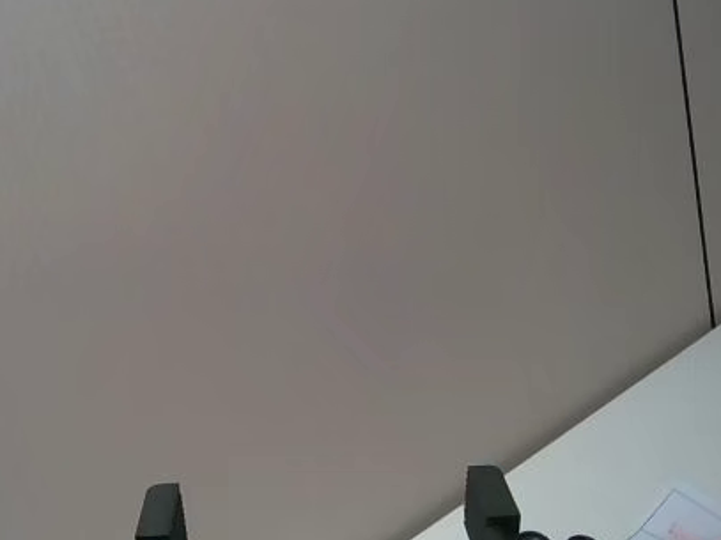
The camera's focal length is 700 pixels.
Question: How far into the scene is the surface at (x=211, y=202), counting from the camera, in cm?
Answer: Approximately 28.3 cm.

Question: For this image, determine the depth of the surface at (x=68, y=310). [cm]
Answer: 25.8 cm, roughly.

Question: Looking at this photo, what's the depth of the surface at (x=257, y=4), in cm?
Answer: Around 27.5 cm.

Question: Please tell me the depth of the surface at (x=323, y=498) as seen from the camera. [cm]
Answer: I'd estimate 35.8 cm.

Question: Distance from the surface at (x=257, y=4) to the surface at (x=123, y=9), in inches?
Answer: Somewhere around 2.2 in.

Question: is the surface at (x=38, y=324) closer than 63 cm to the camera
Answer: yes

